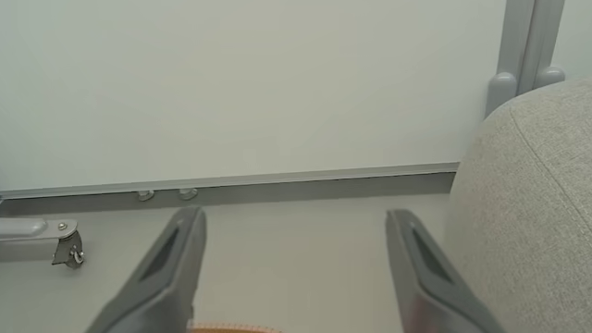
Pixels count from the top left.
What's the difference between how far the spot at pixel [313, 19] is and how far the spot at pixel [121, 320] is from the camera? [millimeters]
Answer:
592 millimeters.
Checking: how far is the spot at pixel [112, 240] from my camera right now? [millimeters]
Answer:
842 millimeters.
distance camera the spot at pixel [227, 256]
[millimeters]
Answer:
770 millimeters.
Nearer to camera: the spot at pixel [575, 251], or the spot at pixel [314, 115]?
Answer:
The spot at pixel [575, 251].
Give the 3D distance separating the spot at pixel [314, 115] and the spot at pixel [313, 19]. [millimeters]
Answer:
154 millimeters.
